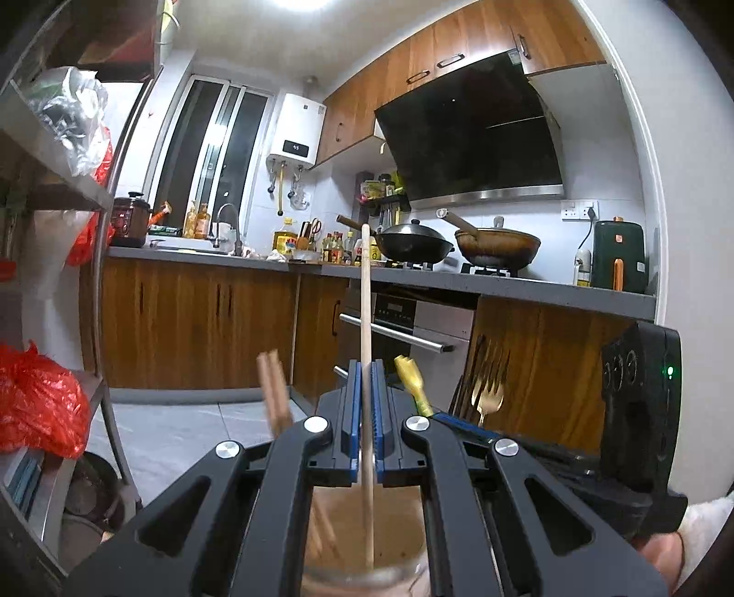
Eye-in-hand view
Would you say the surface at (402,211) is behind the surface at (501,465), depth-wise, from the camera's view? (yes/no) yes
How big is the depth gap between the surface at (300,237) and the surface at (354,305)? 0.80 meters
Is the surface at (241,346) located more distant from the camera compared to the surface at (356,233)? (yes/no) no
